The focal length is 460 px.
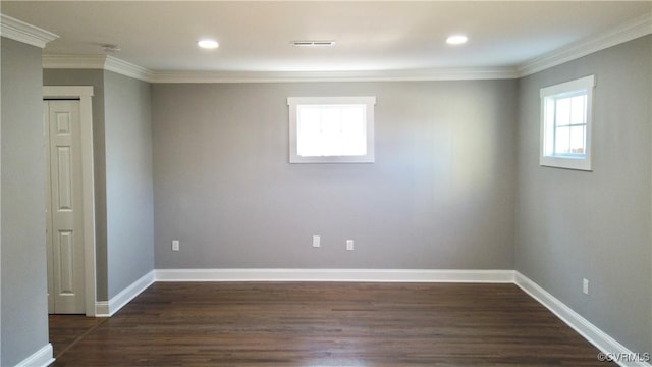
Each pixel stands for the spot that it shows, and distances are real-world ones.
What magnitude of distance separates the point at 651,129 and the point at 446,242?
8.46ft

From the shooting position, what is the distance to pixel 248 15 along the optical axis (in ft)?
9.27

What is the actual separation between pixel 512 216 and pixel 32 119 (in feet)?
15.3

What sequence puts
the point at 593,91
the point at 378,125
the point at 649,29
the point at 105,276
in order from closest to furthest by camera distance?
the point at 649,29, the point at 593,91, the point at 105,276, the point at 378,125

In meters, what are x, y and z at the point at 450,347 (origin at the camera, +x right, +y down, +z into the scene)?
(0.96, 1.26, 3.54)

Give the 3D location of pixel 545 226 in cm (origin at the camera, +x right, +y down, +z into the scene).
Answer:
(212, 42, 444)

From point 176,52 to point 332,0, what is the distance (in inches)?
76.2

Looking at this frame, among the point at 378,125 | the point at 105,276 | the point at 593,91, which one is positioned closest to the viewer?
the point at 593,91

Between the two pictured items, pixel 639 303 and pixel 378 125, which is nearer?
pixel 639 303

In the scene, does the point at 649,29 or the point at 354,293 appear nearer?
the point at 649,29

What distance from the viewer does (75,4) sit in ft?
8.53

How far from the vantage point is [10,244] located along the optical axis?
2943mm

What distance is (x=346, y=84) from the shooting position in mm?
5164

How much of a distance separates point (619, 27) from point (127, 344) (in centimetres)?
430

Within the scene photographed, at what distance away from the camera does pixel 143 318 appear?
13.7 ft

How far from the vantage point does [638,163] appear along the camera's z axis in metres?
3.08

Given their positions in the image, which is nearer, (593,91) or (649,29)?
(649,29)

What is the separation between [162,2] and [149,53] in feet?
5.11

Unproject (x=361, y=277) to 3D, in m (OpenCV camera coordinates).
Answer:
(0.40, 1.08, 5.28)

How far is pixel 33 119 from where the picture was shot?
315cm

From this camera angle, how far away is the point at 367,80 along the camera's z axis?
16.9ft

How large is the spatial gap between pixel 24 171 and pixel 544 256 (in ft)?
14.6

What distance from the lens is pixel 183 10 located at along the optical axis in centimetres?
271
